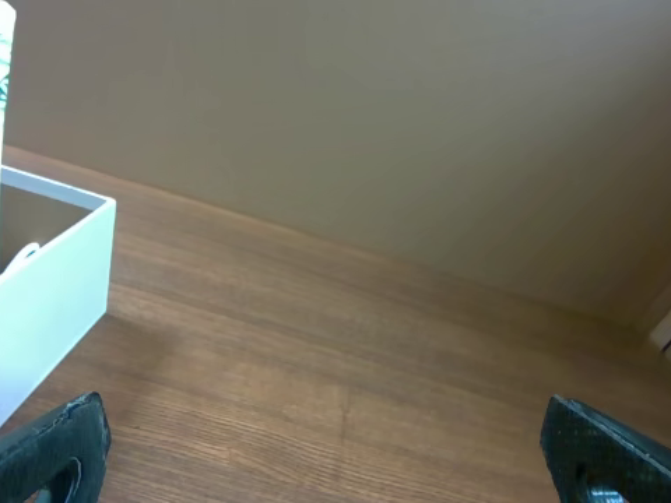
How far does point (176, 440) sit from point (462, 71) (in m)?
0.479

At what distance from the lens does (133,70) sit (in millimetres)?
543

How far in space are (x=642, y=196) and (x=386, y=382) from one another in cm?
44.5

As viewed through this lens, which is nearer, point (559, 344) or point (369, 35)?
point (369, 35)

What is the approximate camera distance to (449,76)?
53.1 centimetres

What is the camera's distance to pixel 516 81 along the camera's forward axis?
1.742 ft

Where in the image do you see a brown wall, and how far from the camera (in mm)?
(382,113), 554 mm

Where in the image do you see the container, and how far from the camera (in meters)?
(34, 302), 0.253 meters

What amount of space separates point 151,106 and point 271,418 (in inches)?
16.69

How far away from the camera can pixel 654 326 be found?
67.4 centimetres

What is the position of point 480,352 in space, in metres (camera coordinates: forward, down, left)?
(0.485, 0.109, -0.156)

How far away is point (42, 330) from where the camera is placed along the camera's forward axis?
27.3 cm

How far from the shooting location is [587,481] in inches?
3.23

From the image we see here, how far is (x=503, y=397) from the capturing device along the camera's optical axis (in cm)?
42.7

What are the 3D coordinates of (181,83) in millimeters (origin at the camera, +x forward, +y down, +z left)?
(547, -204, 187)

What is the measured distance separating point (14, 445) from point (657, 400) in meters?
0.624

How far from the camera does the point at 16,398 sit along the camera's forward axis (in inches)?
10.52

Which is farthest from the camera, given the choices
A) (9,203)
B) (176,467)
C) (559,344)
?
(559,344)

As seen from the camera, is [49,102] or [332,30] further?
[49,102]
